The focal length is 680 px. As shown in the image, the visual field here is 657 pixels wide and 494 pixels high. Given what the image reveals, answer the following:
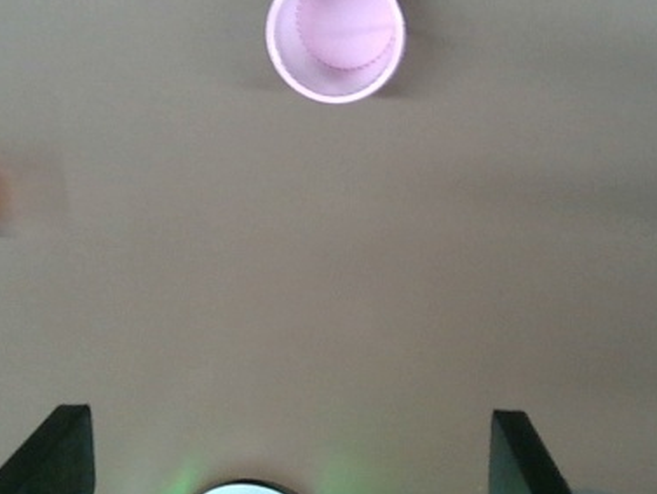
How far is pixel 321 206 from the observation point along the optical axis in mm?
589

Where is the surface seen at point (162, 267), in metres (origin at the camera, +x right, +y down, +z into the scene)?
(-0.153, 0.019, 0.629)

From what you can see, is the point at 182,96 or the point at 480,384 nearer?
the point at 182,96

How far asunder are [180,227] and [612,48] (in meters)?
0.392

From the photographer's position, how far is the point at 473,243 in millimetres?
590

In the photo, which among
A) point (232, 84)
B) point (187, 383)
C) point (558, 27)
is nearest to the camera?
point (558, 27)

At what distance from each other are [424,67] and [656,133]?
0.195m

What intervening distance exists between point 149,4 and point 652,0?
392 mm

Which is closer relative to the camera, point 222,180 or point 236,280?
point 222,180

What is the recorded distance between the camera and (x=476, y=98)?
53.7 cm

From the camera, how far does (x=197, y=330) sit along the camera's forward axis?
65.4 cm

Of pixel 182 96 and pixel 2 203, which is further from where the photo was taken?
pixel 2 203

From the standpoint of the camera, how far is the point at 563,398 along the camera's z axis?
0.646 metres

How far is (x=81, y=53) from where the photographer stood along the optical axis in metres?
0.553

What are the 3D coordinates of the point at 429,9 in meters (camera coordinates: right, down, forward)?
(0.079, -0.185, 0.512)

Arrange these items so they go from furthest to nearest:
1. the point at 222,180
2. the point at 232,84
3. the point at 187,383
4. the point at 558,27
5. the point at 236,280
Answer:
the point at 187,383
the point at 236,280
the point at 222,180
the point at 232,84
the point at 558,27

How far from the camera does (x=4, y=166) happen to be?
0.602 meters

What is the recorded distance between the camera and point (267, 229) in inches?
23.73

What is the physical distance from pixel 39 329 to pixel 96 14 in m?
0.314

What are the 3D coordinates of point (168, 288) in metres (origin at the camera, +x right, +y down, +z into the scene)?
(-0.150, 0.038, 0.638)

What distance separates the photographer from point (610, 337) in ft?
2.018

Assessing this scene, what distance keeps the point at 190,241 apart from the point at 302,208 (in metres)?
0.108

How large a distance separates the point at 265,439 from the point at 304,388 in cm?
7.6
